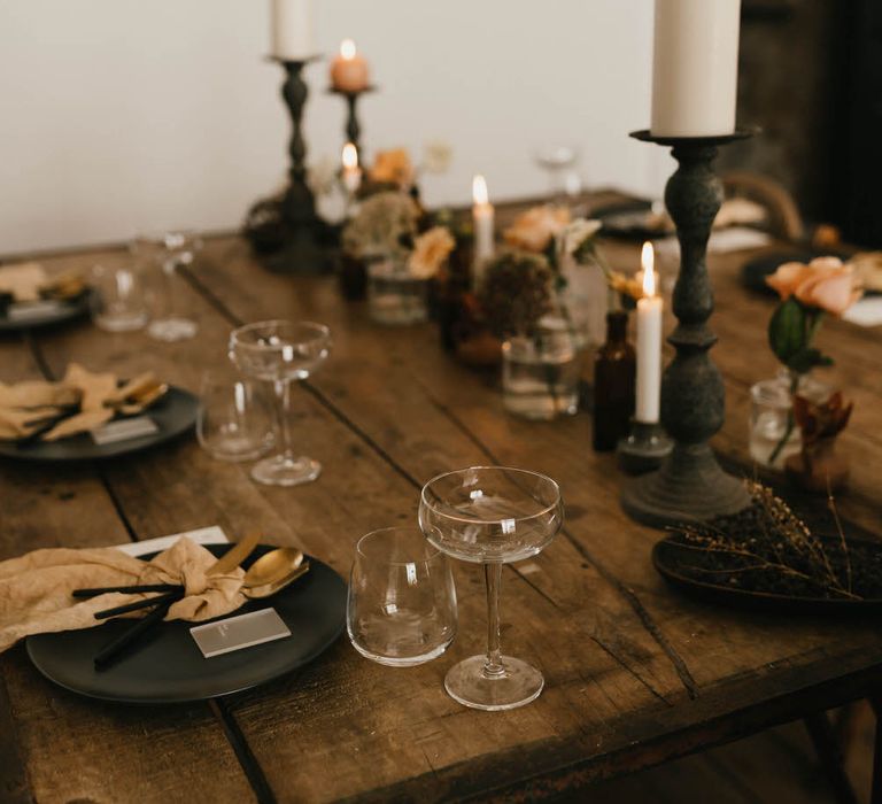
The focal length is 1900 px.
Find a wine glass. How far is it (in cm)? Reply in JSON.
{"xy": [493, 542], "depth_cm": 131.7}
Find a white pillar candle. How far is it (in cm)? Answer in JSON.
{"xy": [648, 343], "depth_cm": 166.4}
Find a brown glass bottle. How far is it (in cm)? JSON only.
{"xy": [613, 384], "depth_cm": 174.8}
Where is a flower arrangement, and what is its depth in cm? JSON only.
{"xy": [805, 317], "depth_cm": 169.0}
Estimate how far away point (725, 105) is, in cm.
150.0
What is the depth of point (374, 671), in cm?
138.4
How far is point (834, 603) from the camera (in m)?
1.417
